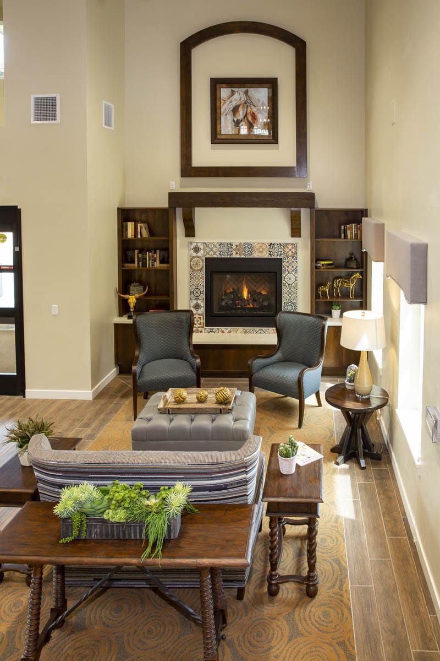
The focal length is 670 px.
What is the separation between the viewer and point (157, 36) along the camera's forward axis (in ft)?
28.2

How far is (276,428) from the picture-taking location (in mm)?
6703

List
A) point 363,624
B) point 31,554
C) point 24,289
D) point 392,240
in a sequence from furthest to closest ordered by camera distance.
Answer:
point 24,289 > point 392,240 > point 363,624 > point 31,554

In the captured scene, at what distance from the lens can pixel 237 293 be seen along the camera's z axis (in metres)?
8.88

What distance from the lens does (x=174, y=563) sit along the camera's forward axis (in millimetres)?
2914

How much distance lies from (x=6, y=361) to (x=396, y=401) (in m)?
4.59

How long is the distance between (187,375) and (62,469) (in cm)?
373

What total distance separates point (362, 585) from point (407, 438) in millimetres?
1231

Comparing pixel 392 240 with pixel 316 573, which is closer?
pixel 316 573

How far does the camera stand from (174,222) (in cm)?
870

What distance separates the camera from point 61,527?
309 centimetres

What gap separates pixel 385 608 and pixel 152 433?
2.41 m

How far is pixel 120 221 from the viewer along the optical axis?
340 inches

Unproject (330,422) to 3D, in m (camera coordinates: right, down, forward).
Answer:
(1.13, 0.94, 6.88)

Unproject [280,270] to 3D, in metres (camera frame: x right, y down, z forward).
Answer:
(0.79, -0.78, 8.77)

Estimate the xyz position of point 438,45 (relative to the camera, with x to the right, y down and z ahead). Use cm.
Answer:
(119, -155, 367)

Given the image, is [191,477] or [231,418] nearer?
[191,477]

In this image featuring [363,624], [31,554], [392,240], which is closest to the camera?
[31,554]

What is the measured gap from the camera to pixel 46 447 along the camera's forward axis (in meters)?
3.61

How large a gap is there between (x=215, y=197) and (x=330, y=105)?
6.24 feet

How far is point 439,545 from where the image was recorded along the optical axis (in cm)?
361

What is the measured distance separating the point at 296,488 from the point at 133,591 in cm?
113

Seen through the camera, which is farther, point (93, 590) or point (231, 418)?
point (231, 418)
